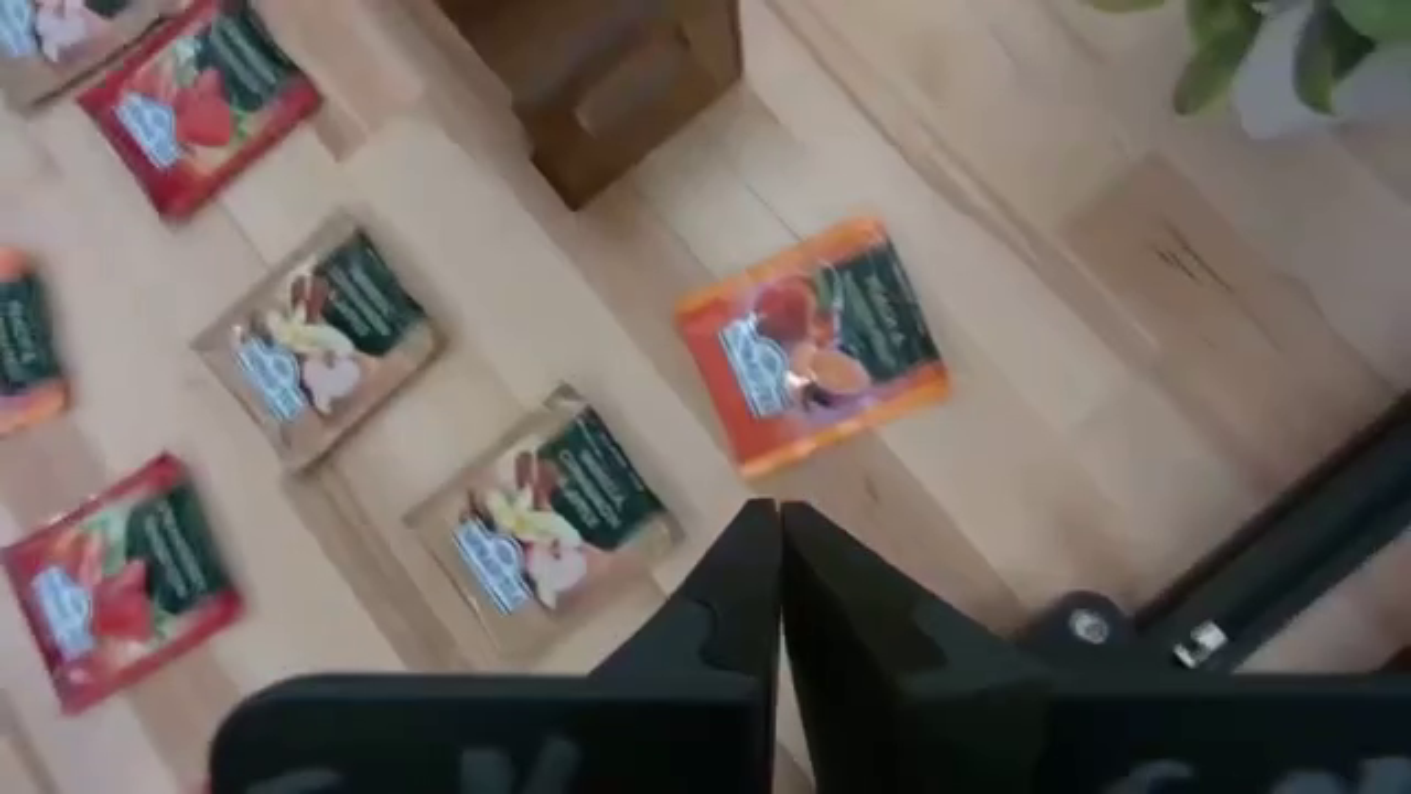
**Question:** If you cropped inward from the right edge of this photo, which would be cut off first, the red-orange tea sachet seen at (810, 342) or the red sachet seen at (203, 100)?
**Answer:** The red-orange tea sachet.

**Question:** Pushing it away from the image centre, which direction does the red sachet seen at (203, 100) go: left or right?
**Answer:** Left.

